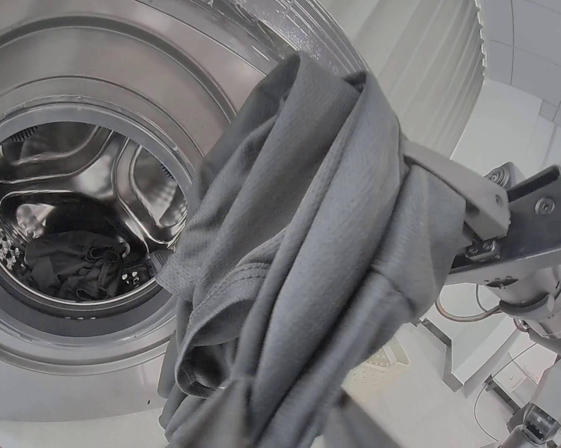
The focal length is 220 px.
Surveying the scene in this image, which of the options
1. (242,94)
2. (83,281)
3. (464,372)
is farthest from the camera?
(464,372)

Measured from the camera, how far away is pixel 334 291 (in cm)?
5.9

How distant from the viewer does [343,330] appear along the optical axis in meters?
0.060

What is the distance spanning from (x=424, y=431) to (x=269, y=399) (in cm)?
129.4

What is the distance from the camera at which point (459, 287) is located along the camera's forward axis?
6.057ft

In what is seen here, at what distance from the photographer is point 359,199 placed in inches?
2.46

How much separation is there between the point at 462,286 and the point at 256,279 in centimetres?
266.8

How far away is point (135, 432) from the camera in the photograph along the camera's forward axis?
30.8cm

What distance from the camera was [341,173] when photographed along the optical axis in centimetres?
6.6

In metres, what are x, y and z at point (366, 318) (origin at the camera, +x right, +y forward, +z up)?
(0.025, 0.058, -0.027)

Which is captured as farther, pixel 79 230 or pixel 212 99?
pixel 79 230

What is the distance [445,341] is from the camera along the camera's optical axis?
1886 millimetres

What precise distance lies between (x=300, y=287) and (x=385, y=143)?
0.056 meters

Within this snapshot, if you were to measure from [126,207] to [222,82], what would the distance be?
39.7 cm

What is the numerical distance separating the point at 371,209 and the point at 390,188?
0.015m

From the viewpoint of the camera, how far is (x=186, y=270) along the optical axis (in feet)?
0.324

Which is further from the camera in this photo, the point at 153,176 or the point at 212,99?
the point at 153,176

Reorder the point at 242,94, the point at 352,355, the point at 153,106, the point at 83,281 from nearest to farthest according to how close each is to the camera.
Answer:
the point at 352,355
the point at 153,106
the point at 242,94
the point at 83,281

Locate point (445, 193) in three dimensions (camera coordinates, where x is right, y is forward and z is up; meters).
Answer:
(0.069, 0.081, 0.015)

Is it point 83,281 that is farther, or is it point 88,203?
point 88,203

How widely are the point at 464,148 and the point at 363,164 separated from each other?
280.5 cm

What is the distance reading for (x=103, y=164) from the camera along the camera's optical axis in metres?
0.372

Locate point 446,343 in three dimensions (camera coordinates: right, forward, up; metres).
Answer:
(1.868, 1.869, -1.263)
